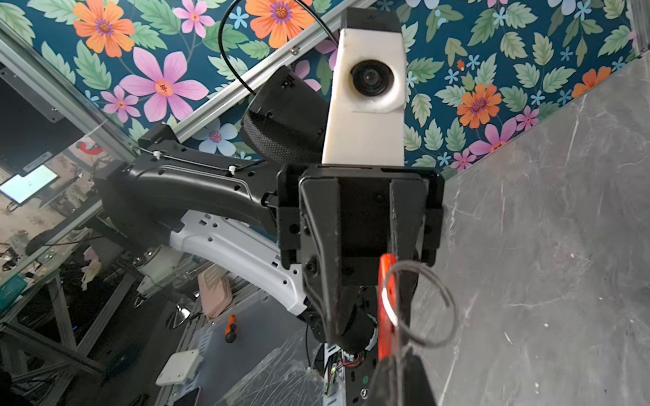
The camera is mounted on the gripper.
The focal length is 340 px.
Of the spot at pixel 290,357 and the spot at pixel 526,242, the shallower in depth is the spot at pixel 526,242.
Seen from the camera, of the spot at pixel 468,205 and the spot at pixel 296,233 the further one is the spot at pixel 468,205.
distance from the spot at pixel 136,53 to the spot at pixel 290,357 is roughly 58.1 cm
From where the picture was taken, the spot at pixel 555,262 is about 43.0 cm away.
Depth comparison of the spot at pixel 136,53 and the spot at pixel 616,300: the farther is the spot at pixel 136,53.
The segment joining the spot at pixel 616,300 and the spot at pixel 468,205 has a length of 29.8 cm.
